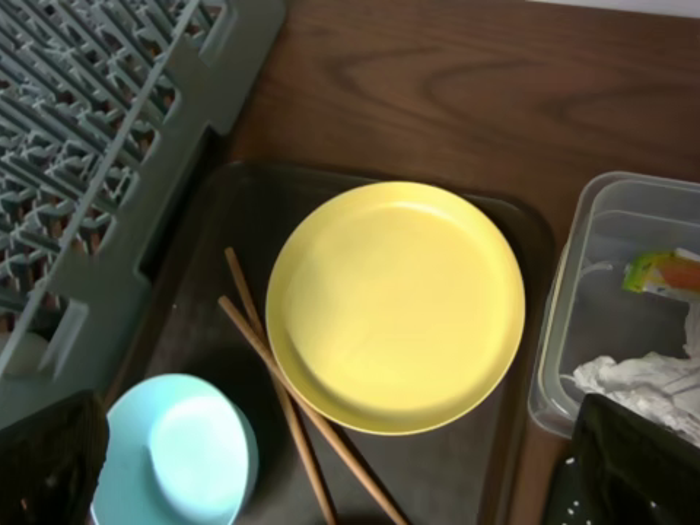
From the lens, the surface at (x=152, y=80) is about 35.6 cm away.
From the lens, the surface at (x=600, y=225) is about 29.2 cm away.
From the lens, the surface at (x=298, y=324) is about 36.7 cm away.
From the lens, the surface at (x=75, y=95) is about 46.5 cm away.
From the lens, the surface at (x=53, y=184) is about 43.9 cm away.
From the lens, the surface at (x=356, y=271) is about 37.2 cm away.
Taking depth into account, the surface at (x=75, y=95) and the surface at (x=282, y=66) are 21.2 cm apart.
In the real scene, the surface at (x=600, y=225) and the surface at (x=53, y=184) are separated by 46.2 cm, point to point.
